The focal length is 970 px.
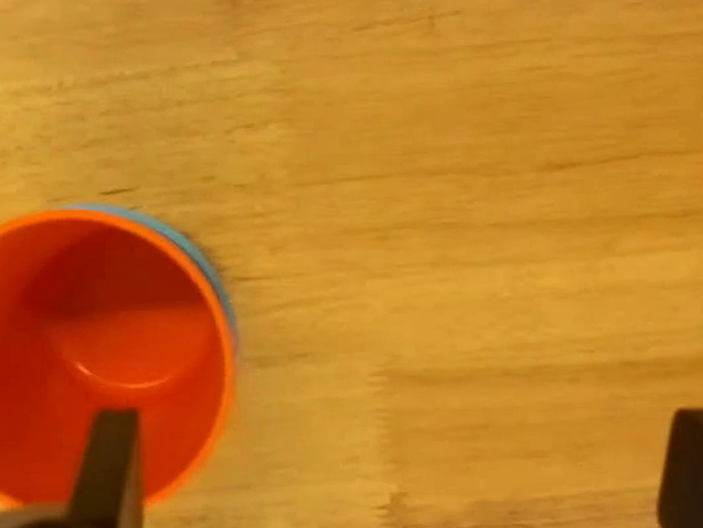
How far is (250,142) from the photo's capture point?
32.2cm

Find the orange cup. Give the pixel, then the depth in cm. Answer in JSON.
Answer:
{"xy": [80, 347], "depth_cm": 31.8}

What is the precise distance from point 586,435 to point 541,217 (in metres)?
0.076

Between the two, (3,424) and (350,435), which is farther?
(350,435)

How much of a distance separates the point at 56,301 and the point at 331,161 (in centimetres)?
10.2

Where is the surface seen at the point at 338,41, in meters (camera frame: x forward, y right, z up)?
(0.320, -0.005, 0.071)

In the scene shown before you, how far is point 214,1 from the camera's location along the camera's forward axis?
1.038 feet

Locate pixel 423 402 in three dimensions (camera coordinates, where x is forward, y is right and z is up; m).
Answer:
(0.336, 0.024, -0.048)

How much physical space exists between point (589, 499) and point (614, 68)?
0.470 ft

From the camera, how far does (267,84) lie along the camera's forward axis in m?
0.320

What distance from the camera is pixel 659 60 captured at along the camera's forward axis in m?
0.325

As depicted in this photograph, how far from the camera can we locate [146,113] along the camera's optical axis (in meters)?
0.319

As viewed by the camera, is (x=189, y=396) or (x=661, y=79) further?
(x=661, y=79)

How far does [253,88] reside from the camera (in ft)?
1.050

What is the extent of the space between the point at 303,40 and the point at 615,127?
4.06 inches

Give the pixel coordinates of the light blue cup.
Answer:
(180, 244)

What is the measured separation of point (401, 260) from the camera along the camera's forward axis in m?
0.329

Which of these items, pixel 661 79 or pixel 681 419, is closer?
pixel 681 419

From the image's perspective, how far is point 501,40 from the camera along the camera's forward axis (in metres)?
0.322
